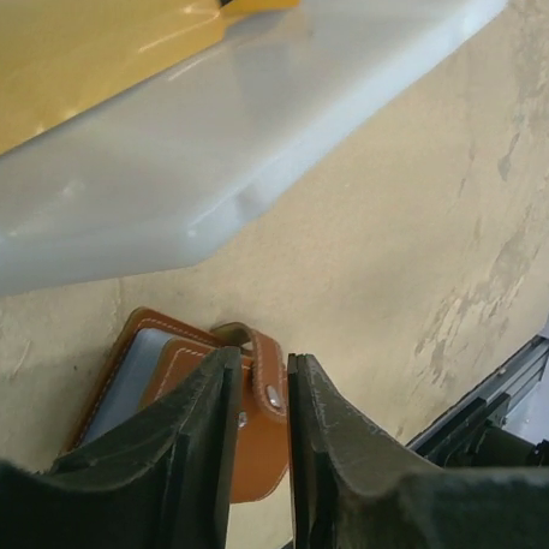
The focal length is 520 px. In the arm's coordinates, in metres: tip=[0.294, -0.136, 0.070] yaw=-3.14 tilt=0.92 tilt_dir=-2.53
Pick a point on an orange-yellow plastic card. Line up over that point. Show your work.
Orange-yellow plastic card: pixel (36, 69)
Where the gripper would land: (139, 298)
Gap right in the picture: about -0.032 m
Gap up in the picture: about 0.077 m
Picture right, in the arm's axes = (cos(yaw), sin(yaw)) = (cos(-3.14), sin(-3.14)) = (-1.000, -0.002)
Picture up, in the arm's axes = (-sin(yaw), cos(yaw)) = (0.002, -1.000)
Move = gap right * picture right + gap up * picture up = -0.032 * (-1.000, -0.002) + 0.077 * (0.002, -1.000) = (0.032, -0.077) m
Target = tip + move = (0.294, -0.136) + (0.032, -0.077) = (0.326, -0.213) m
Length of the move = sqrt(0.032^2 + (-0.077)^2) = 0.083 m
Already lined up (within 0.02 m)? 0.083 >= 0.02, so no
